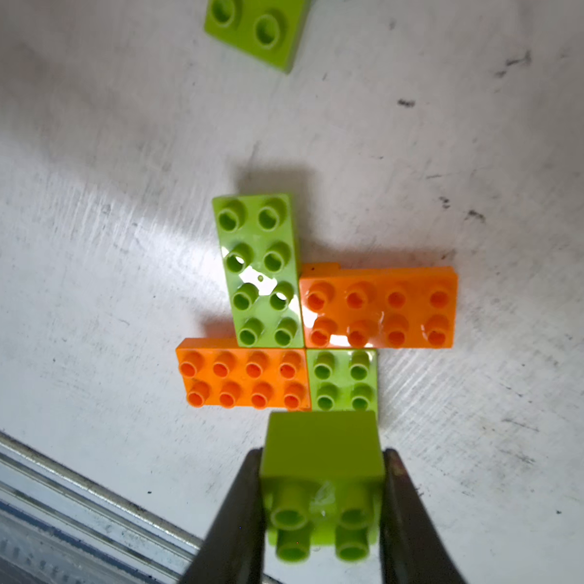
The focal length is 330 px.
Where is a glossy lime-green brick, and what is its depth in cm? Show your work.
Pixel: (322, 475)
Edges: (261, 487), (382, 486)
Span in pixels = sqrt((382 - 261)^2 + (487 - 486)^2) = 121 px
Actual span: about 3.1 cm
Depth = focal length * actual span / span in pixels = 330 * 3.1 / 121 = 8.5 cm
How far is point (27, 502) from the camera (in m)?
0.250
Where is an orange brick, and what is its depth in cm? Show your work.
Pixel: (384, 309)
Edges: (303, 304), (455, 308)
Span in pixels = sqrt((455 - 303)^2 + (308 - 304)^2) = 152 px
Actual span: about 6.3 cm
Depth = focal length * actual span / span in pixels = 330 * 6.3 / 152 = 13.7 cm
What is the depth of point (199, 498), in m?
0.220
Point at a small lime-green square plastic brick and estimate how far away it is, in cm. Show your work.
Pixel: (342, 370)
Edges: (309, 380), (377, 381)
Span in pixels = sqrt((377 - 309)^2 + (381 - 380)^2) = 68 px
Actual span: about 3.2 cm
Depth = focal length * actual span / span in pixels = 330 * 3.2 / 68 = 15.5 cm
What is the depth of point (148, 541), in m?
0.244
